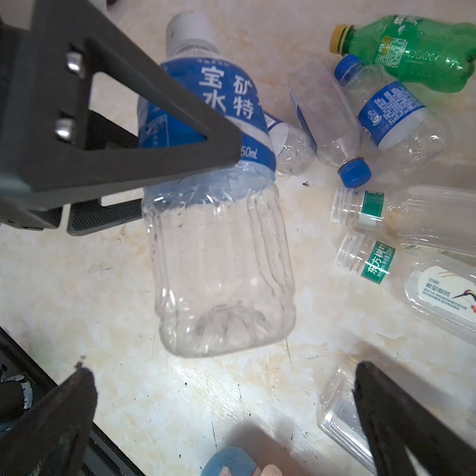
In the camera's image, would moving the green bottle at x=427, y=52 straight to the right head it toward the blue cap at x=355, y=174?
No.
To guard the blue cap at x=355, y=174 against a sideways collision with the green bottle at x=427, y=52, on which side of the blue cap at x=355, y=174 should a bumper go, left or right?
Right.
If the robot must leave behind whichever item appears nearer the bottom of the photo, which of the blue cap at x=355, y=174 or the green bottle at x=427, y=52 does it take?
The green bottle.
